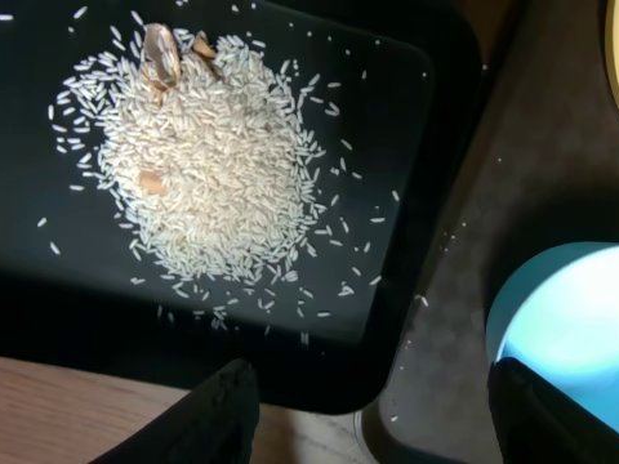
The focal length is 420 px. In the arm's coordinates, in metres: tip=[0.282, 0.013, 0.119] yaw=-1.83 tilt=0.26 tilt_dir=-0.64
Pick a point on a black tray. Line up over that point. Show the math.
Black tray: at (53, 309)
Going straight down, the gripper lands at: (345, 245)
Error right in the image ≈ -0.150 m
Error up in the image ≈ -0.032 m
Image right, in the arm's axes = (cos(yaw), sin(yaw)) = (cos(-1.83), sin(-1.83)) = (-0.256, -0.967)
Image up, in the arm's axes = (-sin(yaw), cos(yaw)) = (0.967, -0.256)
Move = error right × image right + error up × image up = -0.150 × (-0.256, -0.967) + (-0.032) × (0.967, -0.256) = (0.007, 0.153) m
Goal = tip + move = (0.282, 0.013) + (0.007, 0.153) = (0.289, 0.166) m
Length of the move = √(0.007² + 0.153²) = 0.153 m
Lined up before moving (within 0.02 m)? 0.153 ≥ 0.02, so no
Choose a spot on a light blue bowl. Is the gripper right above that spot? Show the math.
Light blue bowl: at (613, 316)
Going straight down, the gripper lands at: (345, 245)
Error right in the image ≈ 0.153 m
Error up in the image ≈ -0.044 m
Image right, in the arm's axes = (cos(yaw), sin(yaw)) = (cos(-1.83), sin(-1.83)) = (-0.256, -0.967)
Image up, in the arm's axes = (-sin(yaw), cos(yaw)) = (0.967, -0.256)
Move = error right × image right + error up × image up = 0.153 × (-0.256, -0.967) + (-0.044) × (0.967, -0.256) = (-0.082, -0.137) m
Goal = tip + move = (0.282, 0.013) + (-0.082, -0.137) = (0.200, -0.124) m
Length of the move = √((-0.082)² + (-0.137)²) = 0.160 m
Lined up (within 0.02 m)? 0.160 ≥ 0.02, so no
